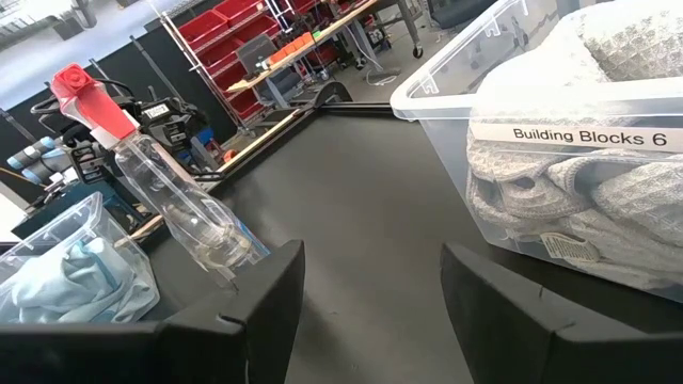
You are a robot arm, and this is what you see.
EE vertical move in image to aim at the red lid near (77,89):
up
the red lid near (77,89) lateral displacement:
left: 0.193 meters
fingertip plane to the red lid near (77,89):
0.148 meters
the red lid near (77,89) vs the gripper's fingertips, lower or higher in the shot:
higher
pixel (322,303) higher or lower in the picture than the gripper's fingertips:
lower
